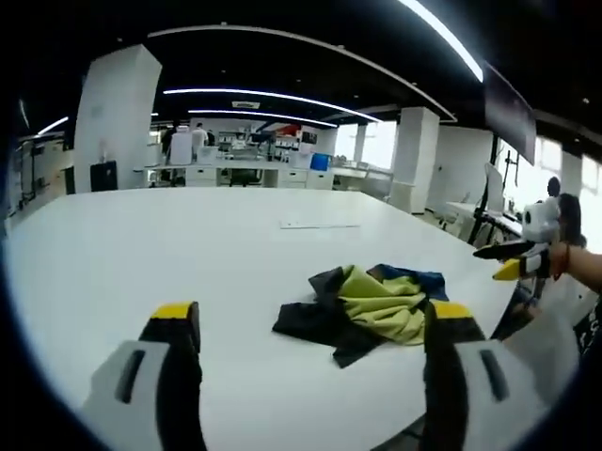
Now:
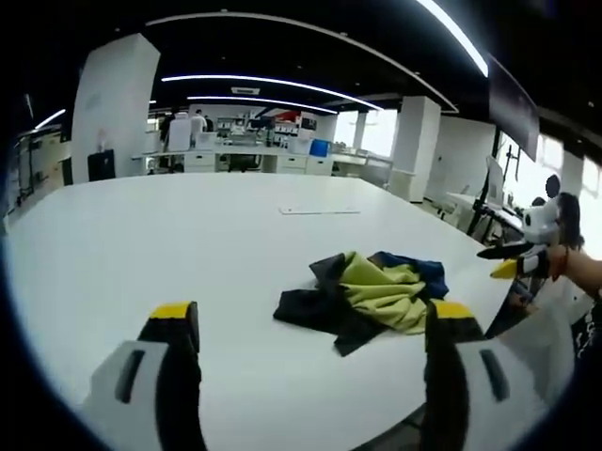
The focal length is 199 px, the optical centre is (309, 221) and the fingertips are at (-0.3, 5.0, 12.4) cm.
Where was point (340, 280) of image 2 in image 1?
[338, 293]
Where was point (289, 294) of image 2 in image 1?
[288, 307]
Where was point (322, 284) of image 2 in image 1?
[320, 297]
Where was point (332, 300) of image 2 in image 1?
[331, 313]
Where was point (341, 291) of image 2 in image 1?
[340, 304]
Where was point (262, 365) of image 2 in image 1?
[261, 376]
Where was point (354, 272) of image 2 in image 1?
[352, 286]
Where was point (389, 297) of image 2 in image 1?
[388, 309]
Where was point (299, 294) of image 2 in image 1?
[298, 307]
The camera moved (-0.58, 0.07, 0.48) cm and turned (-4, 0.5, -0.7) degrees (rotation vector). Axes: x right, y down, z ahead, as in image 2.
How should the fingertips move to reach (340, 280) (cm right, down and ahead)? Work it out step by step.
In image 1: (338, 293)
Lens distortion: small
Corrected for the turn = (338, 293) rotated by (4, -0.5, 0.7) degrees = (335, 278)
Shift in x = 335 − 340 = -5 px, too small to triangulate
Depth by eye ≈ 28.6 cm
Right of the camera ≈ 4.5 cm
Down from the camera ≈ 8.8 cm
Offset = (right, down, depth) − fingertips = (4.5, 8.8, 28.6) − (-0.3, 5.0, 12.4) = (4.8, 3.8, 16.2) cm
If I closed now, would that point be between the fingertips? no
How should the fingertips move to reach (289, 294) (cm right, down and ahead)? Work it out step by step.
In image 1: (288, 307)
Lens distortion: small
Corrected for the turn = (288, 307) rotated by (4, -0.5, 0.7) degrees = (286, 291)
Shift in x = 286 − 289 = -3 px, too small to triangulate
Depth by eye ≈ 27.5 cm
Right of the camera ≈ -3.0 cm
Down from the camera ≈ 10.7 cm
Offset = (right, down, depth) − fingertips = (-3.0, 10.7, 27.5) − (-0.3, 5.0, 12.4) = (-2.7, 5.7, 15.1) cm
If I closed now, would that point be between the fingertips? no
